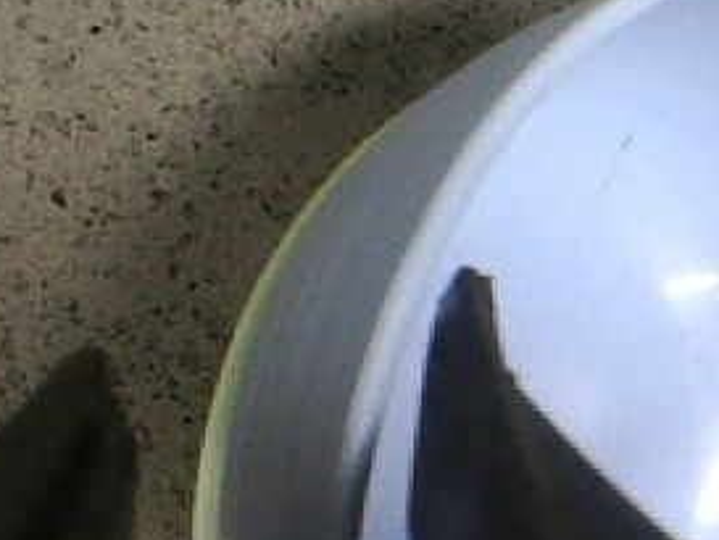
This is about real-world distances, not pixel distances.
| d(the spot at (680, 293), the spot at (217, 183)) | 75 mm. |
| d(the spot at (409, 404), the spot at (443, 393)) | 52 mm. |
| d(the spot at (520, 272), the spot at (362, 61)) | 52 mm. |
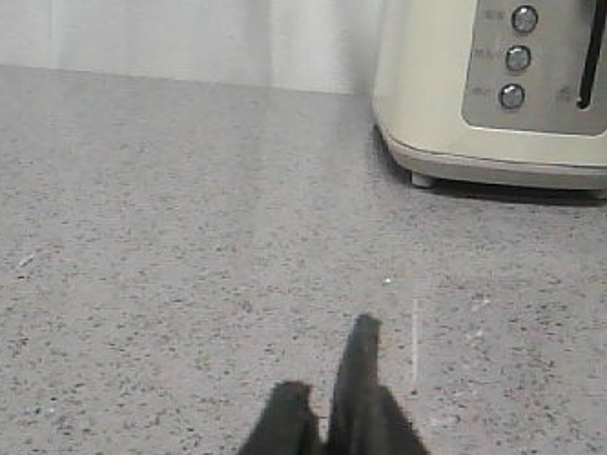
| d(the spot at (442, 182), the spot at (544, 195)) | 61 mm. |
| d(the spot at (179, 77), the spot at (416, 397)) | 508 mm. |
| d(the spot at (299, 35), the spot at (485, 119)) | 291 mm. |
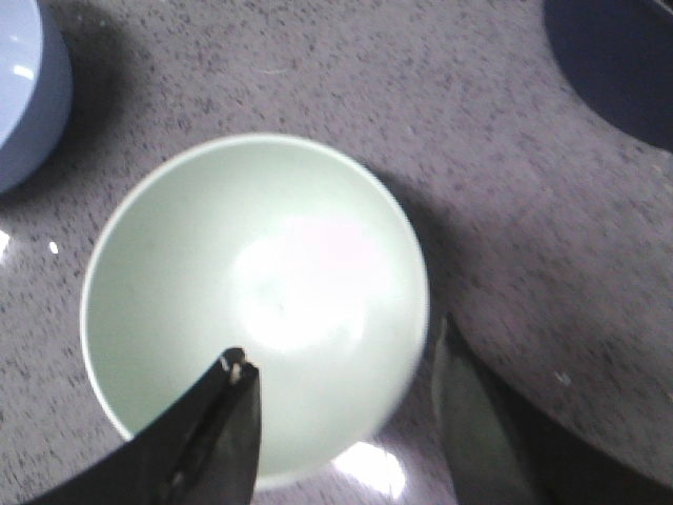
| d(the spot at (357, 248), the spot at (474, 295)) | 56 mm. |
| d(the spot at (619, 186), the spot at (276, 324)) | 165 mm. |
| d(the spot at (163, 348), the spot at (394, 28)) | 189 mm. |
